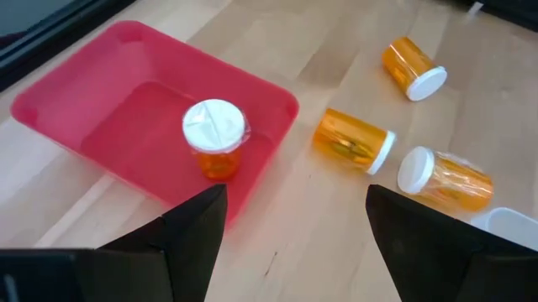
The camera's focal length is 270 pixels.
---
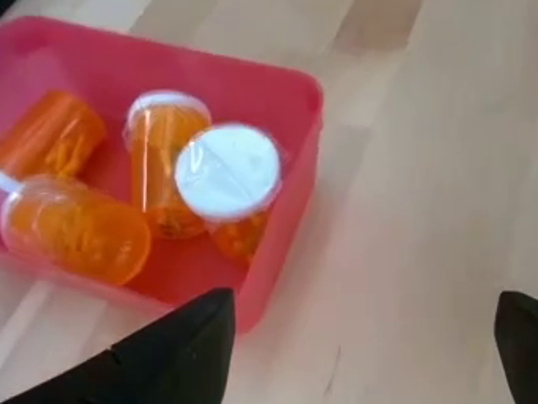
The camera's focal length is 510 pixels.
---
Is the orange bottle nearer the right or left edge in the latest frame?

left

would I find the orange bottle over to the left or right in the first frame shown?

right

